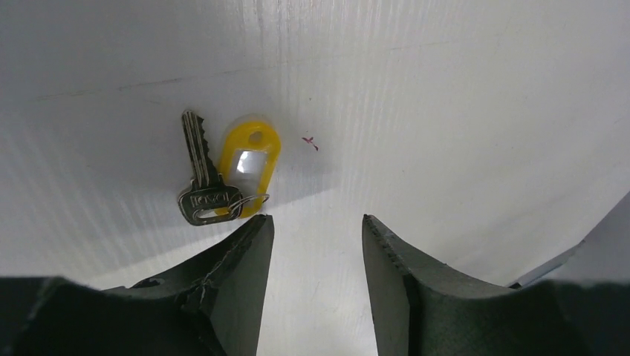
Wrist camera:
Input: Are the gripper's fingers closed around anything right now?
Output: No, the fingers are apart with nothing held between them.
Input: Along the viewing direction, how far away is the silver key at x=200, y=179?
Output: 12.9 centimeters
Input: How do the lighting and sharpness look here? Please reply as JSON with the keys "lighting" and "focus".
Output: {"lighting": "dim and soft", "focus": "slightly soft"}
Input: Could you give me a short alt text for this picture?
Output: Key with yellow tag on a pale surface, near an open gripper
